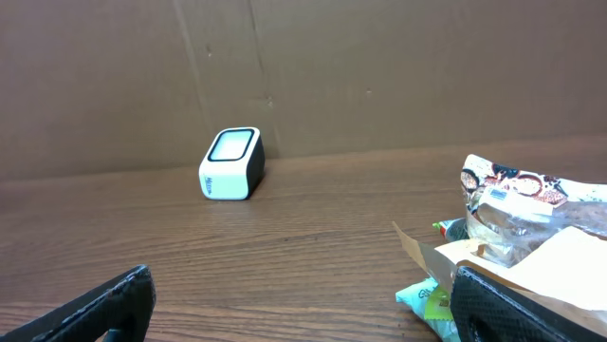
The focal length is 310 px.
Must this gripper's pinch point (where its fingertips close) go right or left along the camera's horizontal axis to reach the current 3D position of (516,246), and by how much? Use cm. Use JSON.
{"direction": "right", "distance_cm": 15.8}

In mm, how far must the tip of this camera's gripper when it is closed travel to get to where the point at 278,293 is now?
254

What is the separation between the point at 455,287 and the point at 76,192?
78.7 centimetres

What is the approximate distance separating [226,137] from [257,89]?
0.386 feet

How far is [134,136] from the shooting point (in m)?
0.70

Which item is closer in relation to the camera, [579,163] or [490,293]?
[490,293]

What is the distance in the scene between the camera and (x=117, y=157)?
28.99 inches

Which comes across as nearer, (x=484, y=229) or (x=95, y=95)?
(x=484, y=229)

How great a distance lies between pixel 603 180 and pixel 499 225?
319mm

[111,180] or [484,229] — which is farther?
[111,180]

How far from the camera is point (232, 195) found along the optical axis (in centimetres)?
52.7

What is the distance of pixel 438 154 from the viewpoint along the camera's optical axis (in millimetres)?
561

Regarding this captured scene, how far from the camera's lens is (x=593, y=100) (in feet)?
1.72

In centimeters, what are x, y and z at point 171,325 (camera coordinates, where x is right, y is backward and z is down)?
(-13.2, -31.1, 15.9)

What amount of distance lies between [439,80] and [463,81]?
0.133ft

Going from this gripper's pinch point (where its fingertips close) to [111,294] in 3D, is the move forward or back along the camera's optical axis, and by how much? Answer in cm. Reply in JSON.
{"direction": "back", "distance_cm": 2.0}

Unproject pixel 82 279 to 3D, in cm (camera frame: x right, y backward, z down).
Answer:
(-28.4, -39.8, 14.4)

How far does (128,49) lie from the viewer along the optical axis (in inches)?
24.15

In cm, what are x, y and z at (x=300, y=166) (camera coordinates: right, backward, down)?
(-0.1, -60.6, -0.6)

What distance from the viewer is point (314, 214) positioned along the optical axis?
0.45 m

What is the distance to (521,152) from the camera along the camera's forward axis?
522 mm

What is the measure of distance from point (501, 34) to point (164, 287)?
62.7 cm

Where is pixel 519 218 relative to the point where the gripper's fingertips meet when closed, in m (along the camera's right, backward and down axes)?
(0.162, -0.131, 0.001)

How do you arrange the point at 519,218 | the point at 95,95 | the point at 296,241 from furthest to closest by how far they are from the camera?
the point at 95,95
the point at 296,241
the point at 519,218

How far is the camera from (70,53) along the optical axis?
2.089 feet

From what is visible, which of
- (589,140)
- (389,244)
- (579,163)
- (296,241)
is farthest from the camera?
(589,140)
